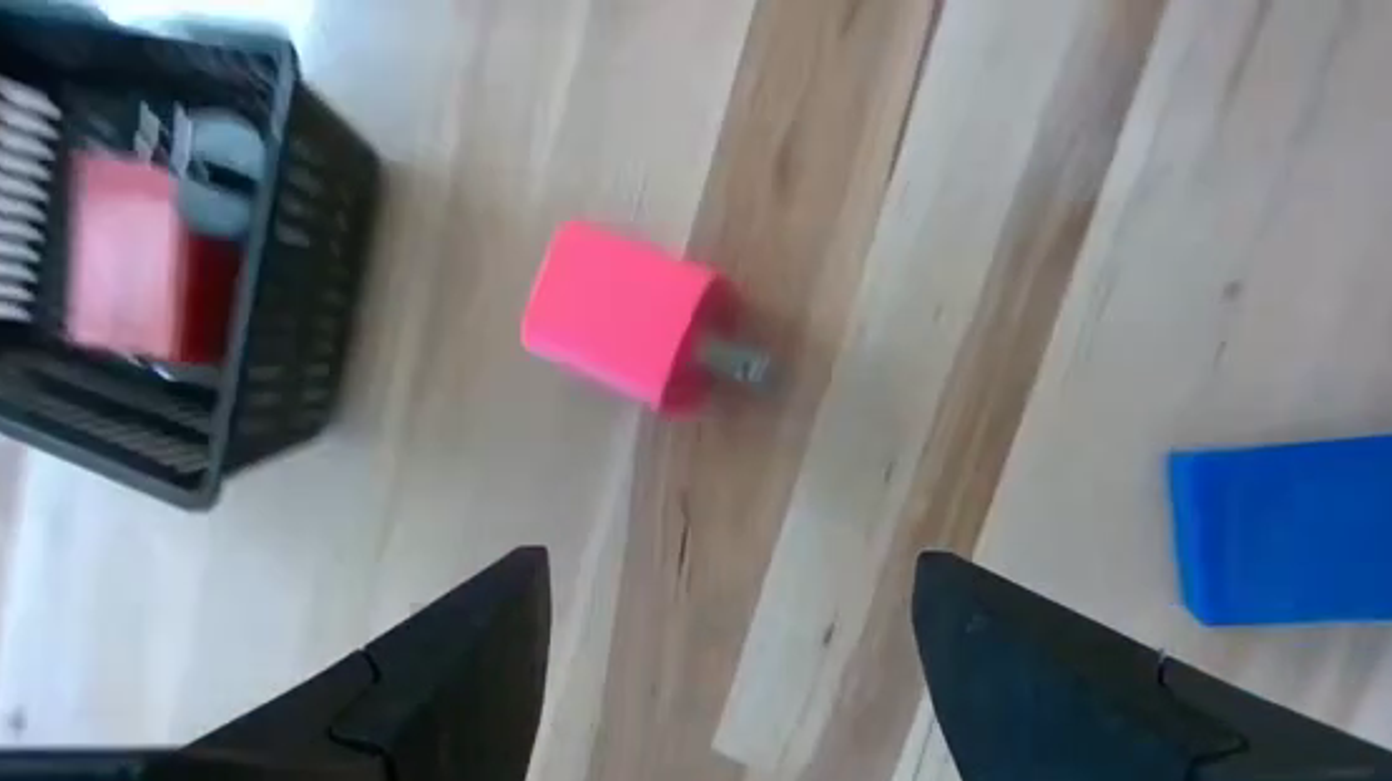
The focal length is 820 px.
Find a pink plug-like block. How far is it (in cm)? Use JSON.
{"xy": [629, 317], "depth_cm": 17.9}
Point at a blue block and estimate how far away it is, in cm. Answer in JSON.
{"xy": [1320, 523], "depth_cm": 15.3}
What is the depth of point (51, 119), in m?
0.264
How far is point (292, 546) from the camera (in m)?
0.256
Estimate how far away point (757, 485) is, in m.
0.206
